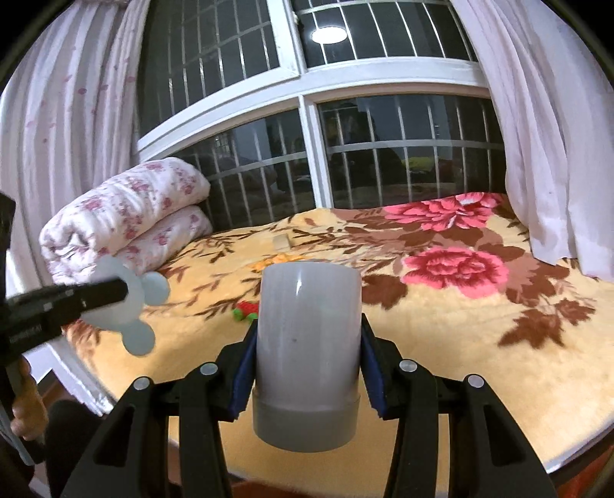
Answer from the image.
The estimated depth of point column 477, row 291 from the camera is 290 mm.
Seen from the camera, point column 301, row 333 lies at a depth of 83 mm.
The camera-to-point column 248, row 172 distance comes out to 881 mm.
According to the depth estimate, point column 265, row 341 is 90 mm from the camera.
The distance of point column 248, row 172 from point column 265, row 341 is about 919 mm.
